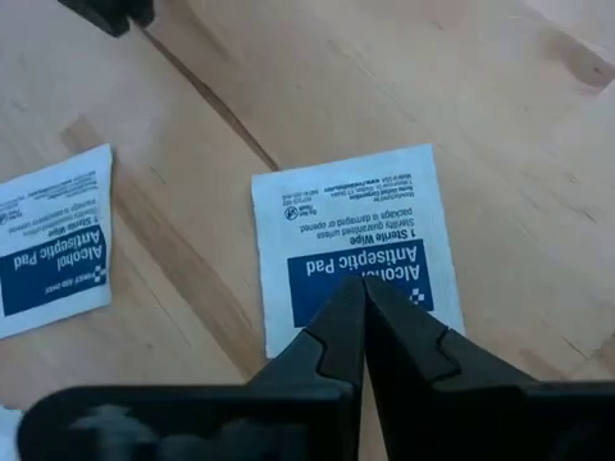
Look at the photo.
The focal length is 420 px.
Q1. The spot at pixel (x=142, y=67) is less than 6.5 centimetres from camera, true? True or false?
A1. false

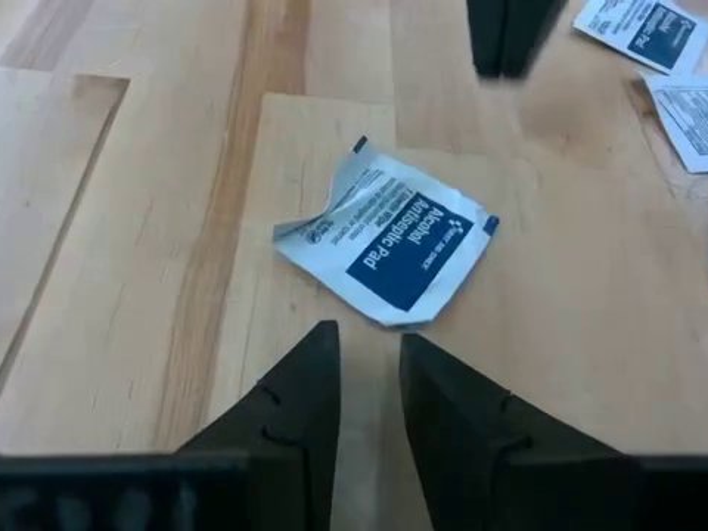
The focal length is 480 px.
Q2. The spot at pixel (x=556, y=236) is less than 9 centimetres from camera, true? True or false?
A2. false

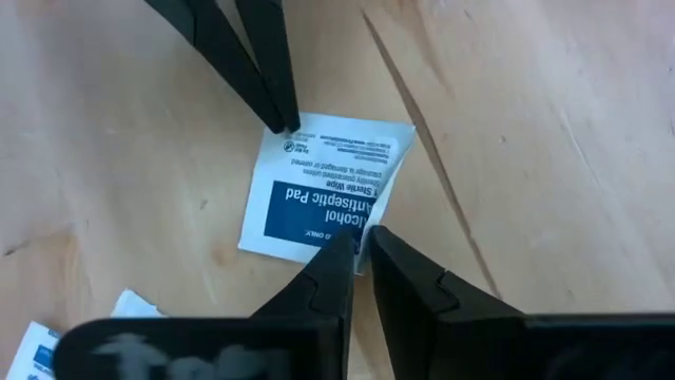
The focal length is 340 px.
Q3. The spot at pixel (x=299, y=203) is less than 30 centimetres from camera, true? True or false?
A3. true

